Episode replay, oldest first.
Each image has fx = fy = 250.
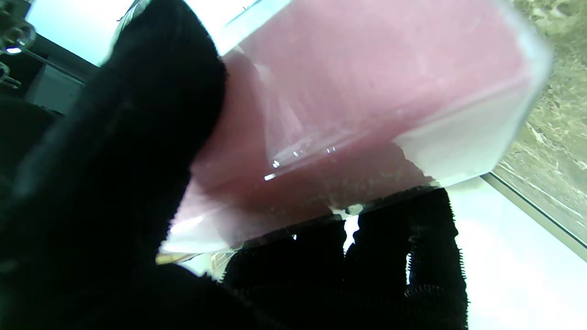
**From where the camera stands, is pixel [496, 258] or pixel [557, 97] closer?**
I'd say pixel [557, 97].

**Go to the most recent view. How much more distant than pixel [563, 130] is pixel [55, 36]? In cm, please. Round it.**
141 centimetres.

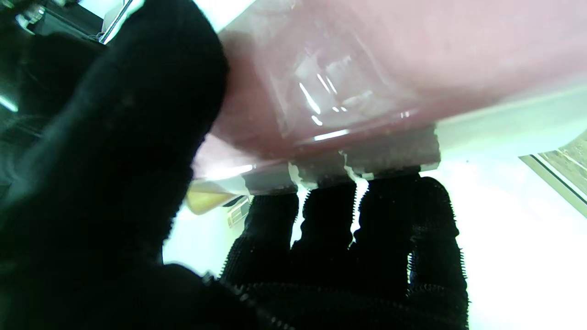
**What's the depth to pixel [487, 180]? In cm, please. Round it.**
The depth is 50 centimetres.

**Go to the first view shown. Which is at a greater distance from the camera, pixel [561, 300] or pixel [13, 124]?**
Pixel [561, 300], it's more distant.

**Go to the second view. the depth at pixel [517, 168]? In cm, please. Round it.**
47 centimetres, roughly.

